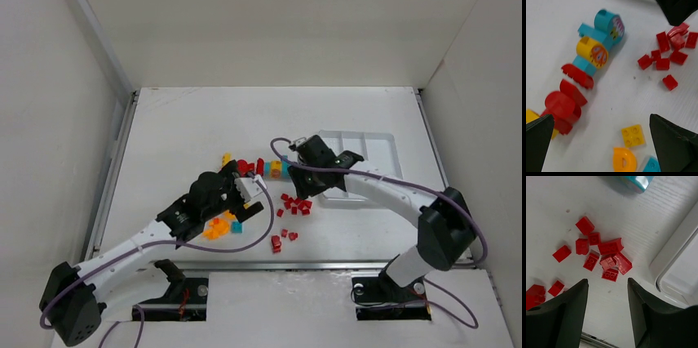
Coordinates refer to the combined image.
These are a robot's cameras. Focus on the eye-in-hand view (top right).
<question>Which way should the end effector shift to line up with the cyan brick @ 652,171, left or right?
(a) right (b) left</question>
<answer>a</answer>
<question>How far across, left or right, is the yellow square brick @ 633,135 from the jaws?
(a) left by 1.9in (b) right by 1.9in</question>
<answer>b</answer>
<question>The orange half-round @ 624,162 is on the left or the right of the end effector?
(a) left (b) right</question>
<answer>b</answer>
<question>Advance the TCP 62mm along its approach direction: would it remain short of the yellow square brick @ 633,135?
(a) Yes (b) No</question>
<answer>b</answer>
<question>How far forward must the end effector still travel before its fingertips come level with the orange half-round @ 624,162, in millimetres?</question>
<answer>7mm</answer>
